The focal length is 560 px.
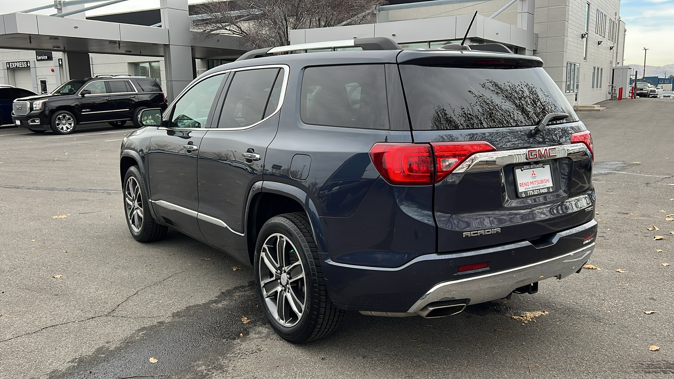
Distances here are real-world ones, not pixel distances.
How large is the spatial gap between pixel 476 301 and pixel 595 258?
2.76m

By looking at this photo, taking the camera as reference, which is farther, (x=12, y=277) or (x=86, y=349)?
(x=12, y=277)

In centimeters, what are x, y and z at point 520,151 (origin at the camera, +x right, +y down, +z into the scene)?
(103, -21, 313)

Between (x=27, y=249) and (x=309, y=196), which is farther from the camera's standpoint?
(x=27, y=249)

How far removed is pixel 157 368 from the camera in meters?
3.30

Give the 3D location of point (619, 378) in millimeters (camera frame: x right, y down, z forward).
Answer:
(1582, 1058, 3127)

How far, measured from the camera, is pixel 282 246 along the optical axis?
3.65 meters

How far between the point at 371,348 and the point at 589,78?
4324cm

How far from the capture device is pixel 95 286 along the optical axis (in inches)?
185

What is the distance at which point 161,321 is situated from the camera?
397 centimetres

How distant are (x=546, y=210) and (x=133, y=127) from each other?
74.6ft

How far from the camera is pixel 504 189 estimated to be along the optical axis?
10.1ft

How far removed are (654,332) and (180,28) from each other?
89.0 feet

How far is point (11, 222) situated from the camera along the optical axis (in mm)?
6922

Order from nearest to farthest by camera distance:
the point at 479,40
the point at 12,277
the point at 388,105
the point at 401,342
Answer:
1. the point at 388,105
2. the point at 401,342
3. the point at 12,277
4. the point at 479,40

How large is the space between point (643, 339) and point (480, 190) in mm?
1666

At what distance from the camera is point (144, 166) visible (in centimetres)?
552

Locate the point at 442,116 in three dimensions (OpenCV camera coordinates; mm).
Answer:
(575, -397, 3031)

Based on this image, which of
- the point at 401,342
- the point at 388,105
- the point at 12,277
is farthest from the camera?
the point at 12,277

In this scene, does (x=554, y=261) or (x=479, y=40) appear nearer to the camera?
(x=554, y=261)

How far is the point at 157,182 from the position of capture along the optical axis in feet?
17.2

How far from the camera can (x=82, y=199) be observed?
838 cm

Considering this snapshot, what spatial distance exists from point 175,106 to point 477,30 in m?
18.5
